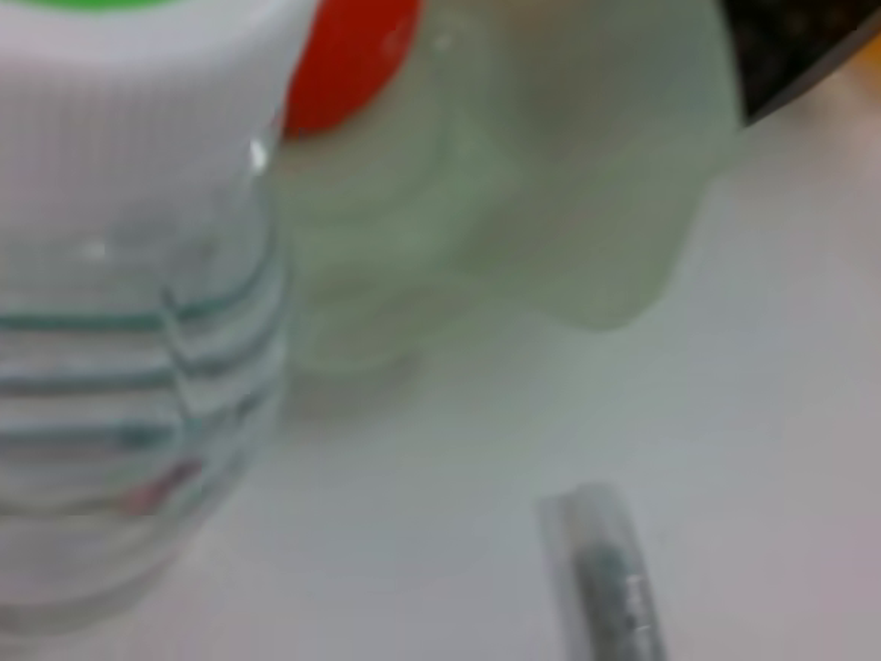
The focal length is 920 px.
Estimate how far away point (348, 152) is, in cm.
27.1
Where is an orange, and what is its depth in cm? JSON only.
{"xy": [360, 38], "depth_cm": 24.0}
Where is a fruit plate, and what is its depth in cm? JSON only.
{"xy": [576, 161], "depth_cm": 26.9}
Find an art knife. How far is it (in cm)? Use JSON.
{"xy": [608, 587], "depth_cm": 24.4}
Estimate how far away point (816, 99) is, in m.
0.37
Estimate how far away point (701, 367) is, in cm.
28.7
